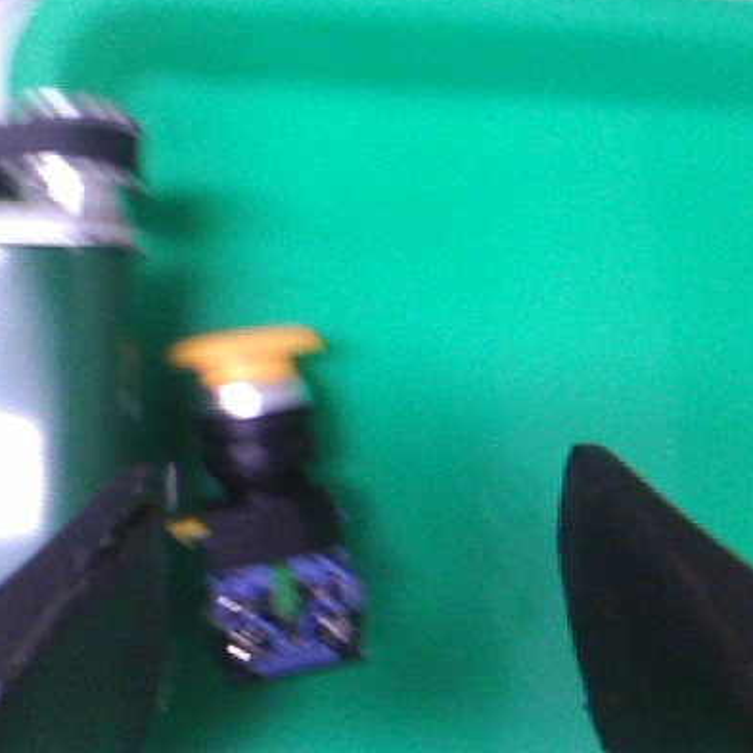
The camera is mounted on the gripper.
**In this picture, the green container at 656,227 is left of the gripper or right? Tell me briefly.**
Easy: right.

**how far forward along the gripper's axis is the green container at 656,227 relative to the finger tips
Answer in a sentence.**
That'd be 17.0 cm.

